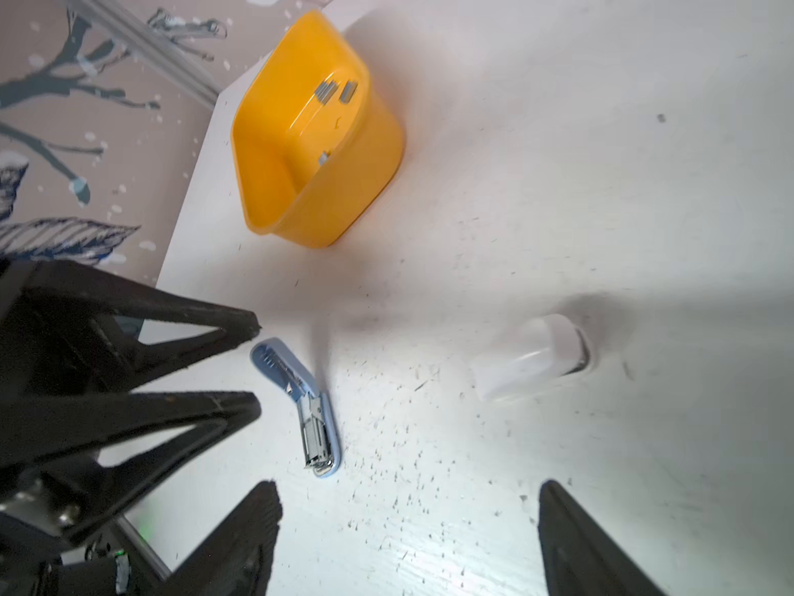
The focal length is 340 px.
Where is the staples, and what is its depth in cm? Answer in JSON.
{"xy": [326, 90], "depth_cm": 41.9}
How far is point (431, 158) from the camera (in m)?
0.289
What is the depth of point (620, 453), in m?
0.160
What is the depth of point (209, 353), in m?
0.169
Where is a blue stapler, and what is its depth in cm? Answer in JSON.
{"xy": [301, 403], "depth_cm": 27.7}
